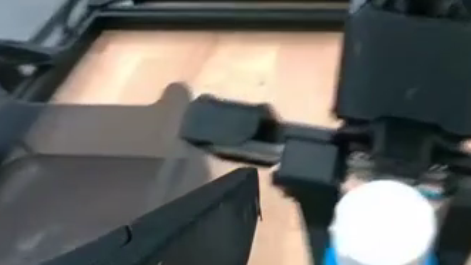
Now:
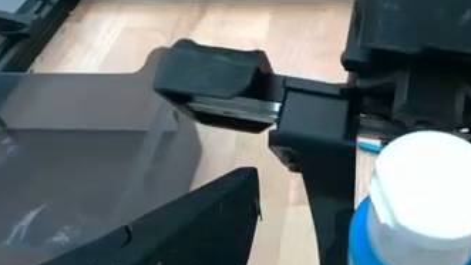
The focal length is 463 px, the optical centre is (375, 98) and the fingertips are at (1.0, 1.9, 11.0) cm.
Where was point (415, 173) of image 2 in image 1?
[367, 216]
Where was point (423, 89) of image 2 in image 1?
[396, 137]
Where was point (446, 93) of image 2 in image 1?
[414, 142]
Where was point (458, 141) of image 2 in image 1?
[407, 190]
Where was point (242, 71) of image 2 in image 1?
[249, 122]
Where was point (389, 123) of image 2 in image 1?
[375, 164]
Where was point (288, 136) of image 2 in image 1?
[288, 177]
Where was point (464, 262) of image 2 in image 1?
out of view
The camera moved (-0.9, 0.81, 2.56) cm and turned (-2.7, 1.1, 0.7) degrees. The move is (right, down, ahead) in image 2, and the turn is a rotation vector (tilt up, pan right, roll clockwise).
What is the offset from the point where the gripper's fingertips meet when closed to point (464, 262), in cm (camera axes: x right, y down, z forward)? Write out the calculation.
Same point in image 1: out of view, so can't triangulate
Depth ≈ 9.1 cm
Right of the camera = (x - centre x) * depth / focal length = (464 - 375) * 9.1 / 463 = 1.7 cm
Down from the camera = (y - centre y) * depth / focal length = (262 - 98) * 9.1 / 463 = 3.2 cm
Offset = (right, down, depth) - fingertips = (1.7, 3.2, 9.1) - (1.0, 1.9, 11.0) = (0.7, 1.3, -1.9) cm
If I closed now, would that point be between the fingertips? yes
